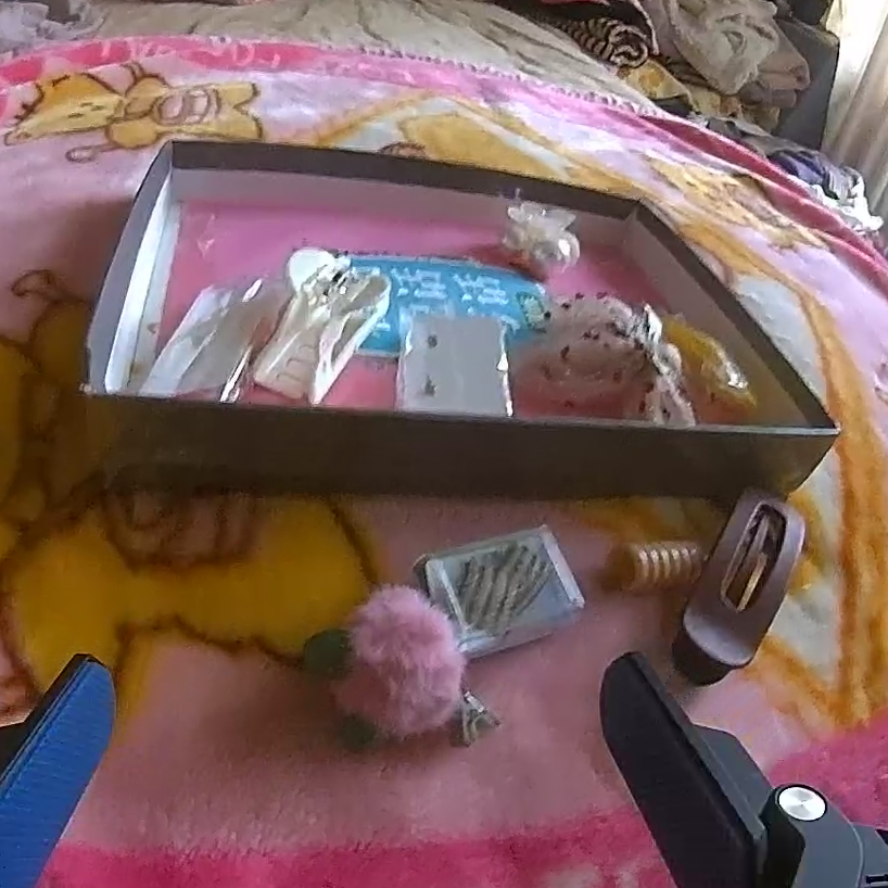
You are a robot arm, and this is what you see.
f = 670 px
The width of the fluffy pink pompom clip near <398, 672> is 35 mm.
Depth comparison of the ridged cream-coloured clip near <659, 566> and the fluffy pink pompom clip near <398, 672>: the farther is the ridged cream-coloured clip.
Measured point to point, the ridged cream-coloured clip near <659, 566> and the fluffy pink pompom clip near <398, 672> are 110 mm apart.
